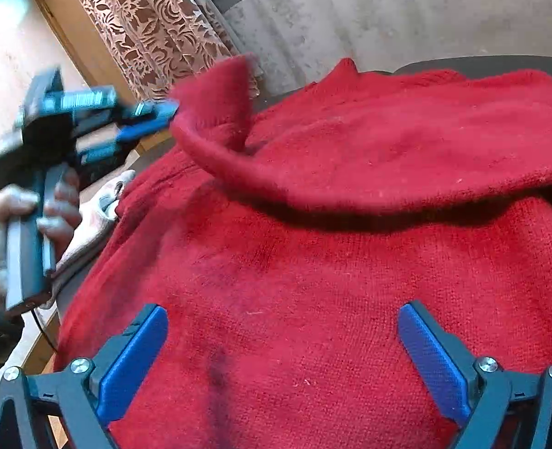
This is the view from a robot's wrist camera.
In this image, point <474, 50> is behind point <380, 306> by roughly 25.9 centimeters.
In this image, point <176, 126> is behind point <147, 318> by roughly 13.0 centimeters.
In this image, point <107, 8> is behind point <385, 439> by roughly 45.3 centimeters.
